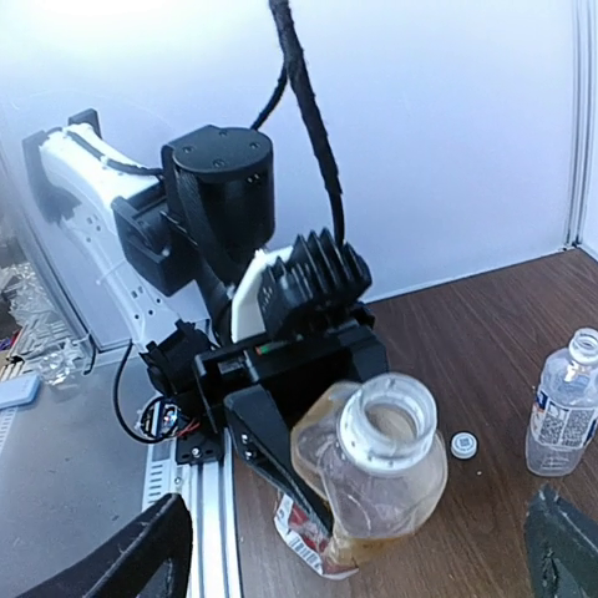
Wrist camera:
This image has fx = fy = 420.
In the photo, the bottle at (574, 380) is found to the right of the gripper.
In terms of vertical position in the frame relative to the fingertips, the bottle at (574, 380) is further up.
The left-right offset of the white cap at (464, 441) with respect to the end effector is 0.131 m to the right.
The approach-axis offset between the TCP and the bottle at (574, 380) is 0.217 m.
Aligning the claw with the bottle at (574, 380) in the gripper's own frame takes 0.196 m to the right and 0.117 m down.
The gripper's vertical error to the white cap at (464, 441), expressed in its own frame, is 0.261 m down.
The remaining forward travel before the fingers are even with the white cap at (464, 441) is 0.302 m.
